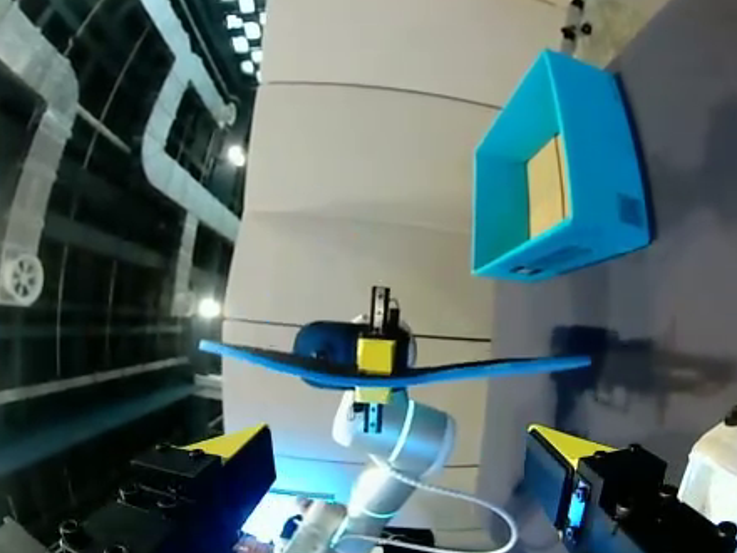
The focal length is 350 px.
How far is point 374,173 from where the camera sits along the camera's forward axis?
1.980 metres

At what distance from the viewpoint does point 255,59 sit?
4.386 meters

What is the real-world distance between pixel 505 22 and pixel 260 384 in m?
2.578

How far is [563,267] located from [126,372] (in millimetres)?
5234

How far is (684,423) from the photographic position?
25.2 centimetres

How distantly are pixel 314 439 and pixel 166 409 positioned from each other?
14.204 ft

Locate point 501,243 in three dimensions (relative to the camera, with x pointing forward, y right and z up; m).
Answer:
(0.728, 0.288, 0.074)

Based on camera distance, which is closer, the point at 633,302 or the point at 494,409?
the point at 633,302

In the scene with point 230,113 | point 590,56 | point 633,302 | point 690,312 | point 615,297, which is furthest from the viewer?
point 230,113

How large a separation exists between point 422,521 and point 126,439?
14.227 ft

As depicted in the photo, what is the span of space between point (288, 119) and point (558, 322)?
6.155 ft

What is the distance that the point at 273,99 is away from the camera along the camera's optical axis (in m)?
1.895

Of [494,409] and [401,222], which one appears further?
[401,222]

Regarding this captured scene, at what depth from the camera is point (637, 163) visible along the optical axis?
37.7cm

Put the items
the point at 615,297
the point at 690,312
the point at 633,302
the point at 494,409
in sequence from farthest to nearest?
the point at 494,409 → the point at 615,297 → the point at 633,302 → the point at 690,312

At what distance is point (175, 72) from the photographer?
374.4 cm

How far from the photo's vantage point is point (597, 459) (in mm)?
68

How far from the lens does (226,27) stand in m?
3.807

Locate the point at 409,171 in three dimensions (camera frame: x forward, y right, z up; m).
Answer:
(1.978, 0.230, 0.611)

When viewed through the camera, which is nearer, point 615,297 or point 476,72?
point 615,297

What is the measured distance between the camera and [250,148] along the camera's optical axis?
195.3cm

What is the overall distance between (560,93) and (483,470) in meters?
0.915

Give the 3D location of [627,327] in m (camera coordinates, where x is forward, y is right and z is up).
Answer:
(0.393, 0.360, -0.066)
